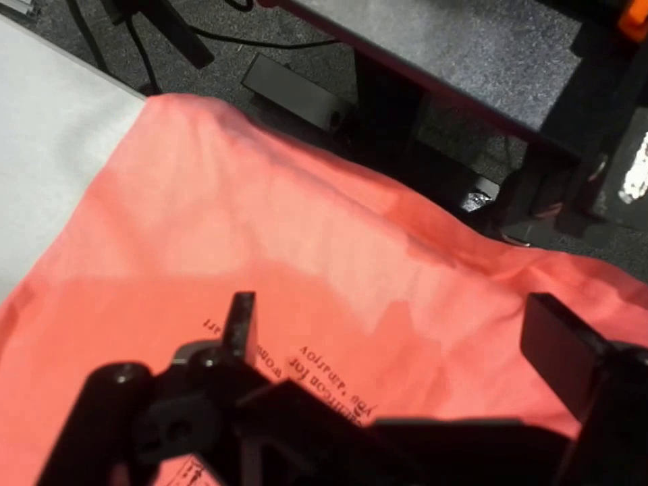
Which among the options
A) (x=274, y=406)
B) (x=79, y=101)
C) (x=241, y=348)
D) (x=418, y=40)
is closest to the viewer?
(x=274, y=406)

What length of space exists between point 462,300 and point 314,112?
0.830 meters

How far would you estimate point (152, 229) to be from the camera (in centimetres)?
25.8

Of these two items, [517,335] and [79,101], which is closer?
[517,335]

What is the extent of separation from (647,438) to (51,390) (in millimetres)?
274

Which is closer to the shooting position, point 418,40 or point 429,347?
point 418,40

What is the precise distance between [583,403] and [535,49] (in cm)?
12.8

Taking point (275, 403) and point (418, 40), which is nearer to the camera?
point (275, 403)

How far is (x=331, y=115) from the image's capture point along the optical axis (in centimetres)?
101.1

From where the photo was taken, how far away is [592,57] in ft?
0.615

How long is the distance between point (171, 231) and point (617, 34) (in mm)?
210

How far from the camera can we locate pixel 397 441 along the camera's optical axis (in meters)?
0.088

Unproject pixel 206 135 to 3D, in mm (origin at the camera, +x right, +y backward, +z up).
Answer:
(-62, -255, 56)

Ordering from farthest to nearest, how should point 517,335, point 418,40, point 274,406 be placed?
point 517,335, point 418,40, point 274,406

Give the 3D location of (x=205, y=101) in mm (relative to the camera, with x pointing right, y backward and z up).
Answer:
(-64, -264, 76)

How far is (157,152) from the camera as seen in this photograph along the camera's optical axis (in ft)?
0.843

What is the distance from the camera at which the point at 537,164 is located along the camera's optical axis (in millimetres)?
222

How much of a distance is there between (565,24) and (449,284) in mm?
119

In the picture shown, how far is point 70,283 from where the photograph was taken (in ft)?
0.859

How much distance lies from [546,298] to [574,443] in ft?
0.255

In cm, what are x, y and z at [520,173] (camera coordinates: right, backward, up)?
(8.9, -23.3, 3.2)

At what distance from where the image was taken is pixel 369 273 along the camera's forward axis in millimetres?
250

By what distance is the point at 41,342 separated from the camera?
0.264 meters
